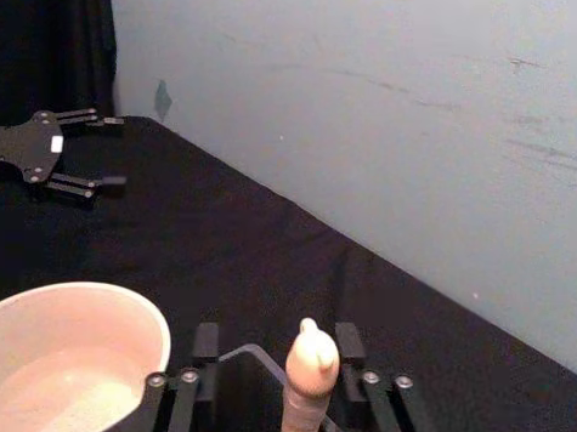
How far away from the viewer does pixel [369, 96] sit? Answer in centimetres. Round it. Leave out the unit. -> 48
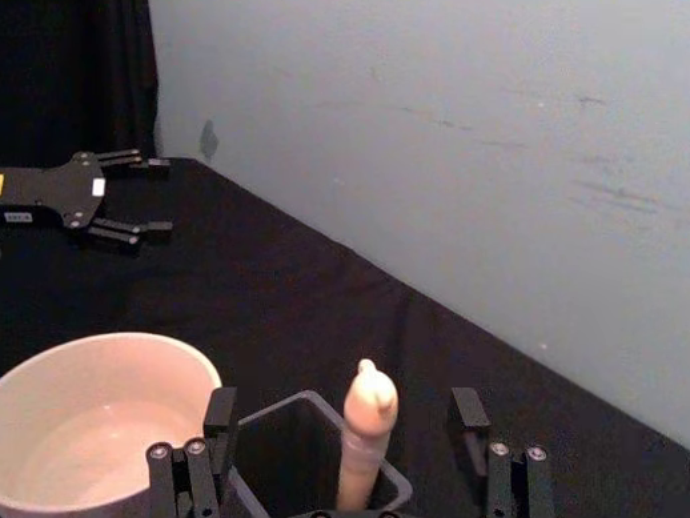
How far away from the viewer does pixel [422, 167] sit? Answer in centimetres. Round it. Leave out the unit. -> 52
